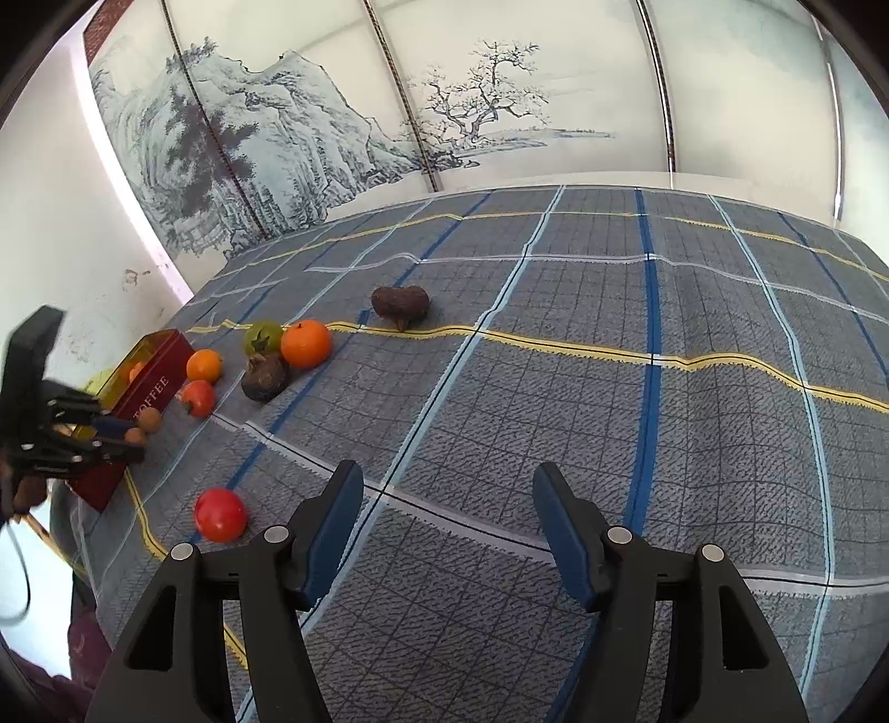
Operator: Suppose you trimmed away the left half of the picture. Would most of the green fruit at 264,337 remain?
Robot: No
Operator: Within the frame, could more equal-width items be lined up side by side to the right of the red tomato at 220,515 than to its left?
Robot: Yes
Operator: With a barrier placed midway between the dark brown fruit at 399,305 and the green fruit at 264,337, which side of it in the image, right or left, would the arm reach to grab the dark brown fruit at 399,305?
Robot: Right
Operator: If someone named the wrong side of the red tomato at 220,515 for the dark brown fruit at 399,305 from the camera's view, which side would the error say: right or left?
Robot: Left
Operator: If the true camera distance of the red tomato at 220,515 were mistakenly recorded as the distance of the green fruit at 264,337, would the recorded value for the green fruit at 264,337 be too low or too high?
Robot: Too low
